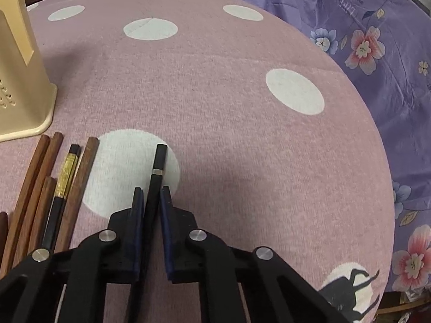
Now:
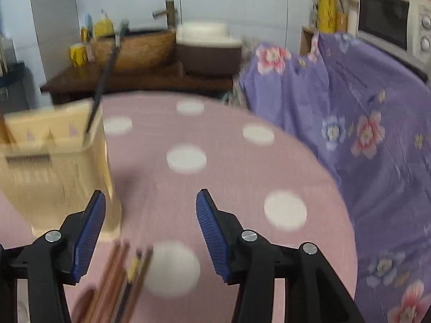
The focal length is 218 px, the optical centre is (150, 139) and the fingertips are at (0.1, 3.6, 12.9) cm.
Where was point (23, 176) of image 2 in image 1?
out of view
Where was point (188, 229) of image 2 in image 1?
[153, 106]
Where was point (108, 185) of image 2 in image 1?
[24, 48]
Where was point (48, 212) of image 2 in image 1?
out of view
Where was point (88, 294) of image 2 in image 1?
[0, 224]
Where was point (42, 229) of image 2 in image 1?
out of view
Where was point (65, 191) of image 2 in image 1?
out of view
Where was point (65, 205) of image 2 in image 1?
out of view
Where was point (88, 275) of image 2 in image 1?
[3, 195]
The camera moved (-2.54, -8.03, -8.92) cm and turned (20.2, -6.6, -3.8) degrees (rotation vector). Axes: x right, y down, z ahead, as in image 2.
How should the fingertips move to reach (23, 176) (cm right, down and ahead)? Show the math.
In image 1: out of view, so can't triangulate
Estimated depth ≈ 18.6 cm
Right of the camera ≈ -12.6 cm
Down from the camera ≈ 3.7 cm
From the fingertips = (right, down, depth) − fingertips = (-12.6, 3.7, 18.6) − (0.1, 3.6, 12.9) = (-12.7, 0.1, 5.7) cm
Between the fingers? no
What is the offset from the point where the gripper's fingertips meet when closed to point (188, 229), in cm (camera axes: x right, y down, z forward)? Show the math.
In image 1: (153, 106)
Lens distortion: too large to triangulate
Estimated depth ≈ 26.2 cm
Right of the camera ≈ 4.9 cm
Down from the camera ≈ 11.7 cm
From the fingertips = (right, down, depth) − fingertips = (4.9, 11.7, 26.2) − (0.1, 3.6, 12.9) = (4.8, 8.1, 13.3) cm
Between the fingers? no
